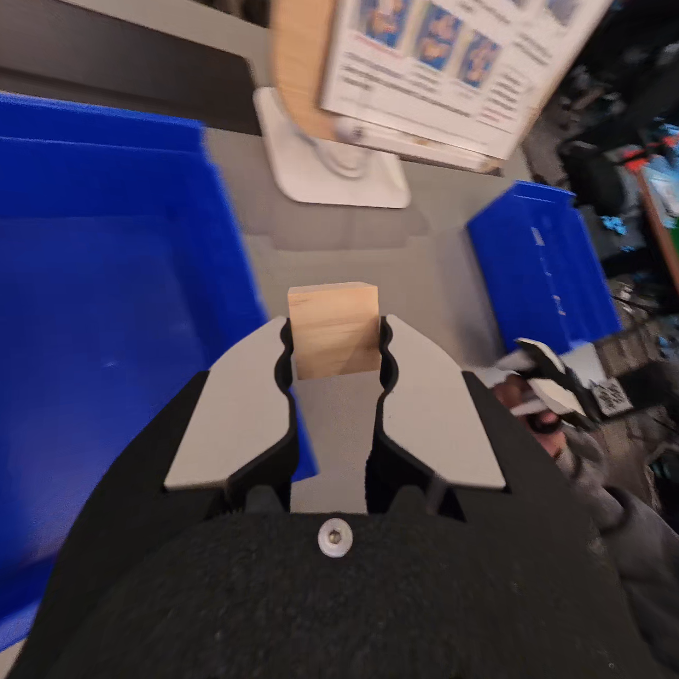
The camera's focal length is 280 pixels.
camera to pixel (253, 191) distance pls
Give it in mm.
roughly 341 millimetres

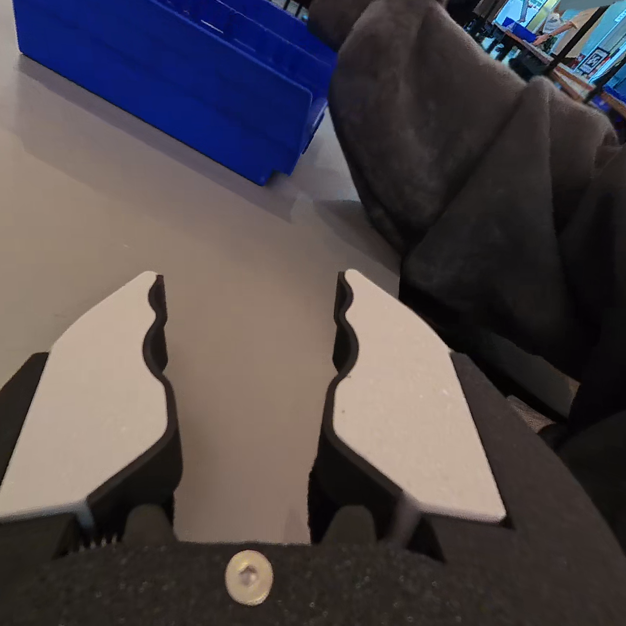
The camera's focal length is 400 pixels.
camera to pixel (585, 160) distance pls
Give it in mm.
roughly 345 millimetres

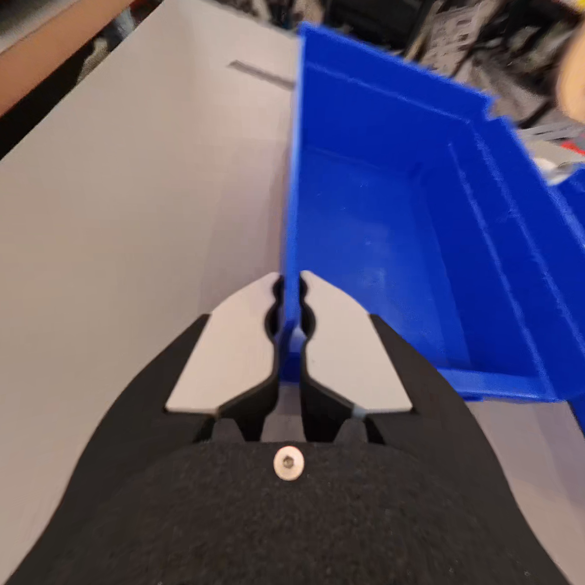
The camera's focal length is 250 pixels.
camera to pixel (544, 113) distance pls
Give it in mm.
roughly 2120 millimetres

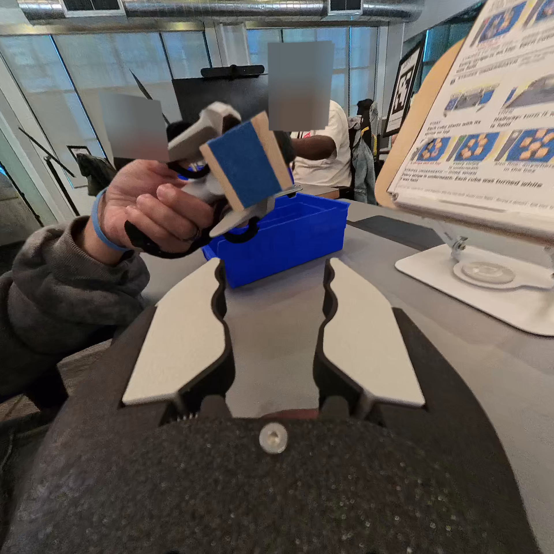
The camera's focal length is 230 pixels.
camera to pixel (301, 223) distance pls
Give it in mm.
roughly 435 millimetres

